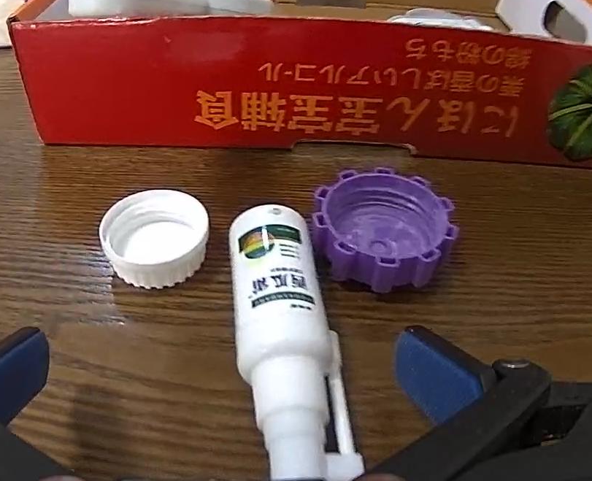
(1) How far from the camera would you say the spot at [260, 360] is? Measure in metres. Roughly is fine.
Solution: 0.15 m
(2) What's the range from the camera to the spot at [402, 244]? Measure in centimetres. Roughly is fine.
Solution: 20 cm
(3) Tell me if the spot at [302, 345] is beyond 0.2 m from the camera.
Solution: no
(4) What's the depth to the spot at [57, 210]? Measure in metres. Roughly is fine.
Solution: 0.22 m
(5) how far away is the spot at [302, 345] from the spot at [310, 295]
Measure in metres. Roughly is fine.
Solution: 0.02 m
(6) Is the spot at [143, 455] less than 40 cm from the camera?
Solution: yes
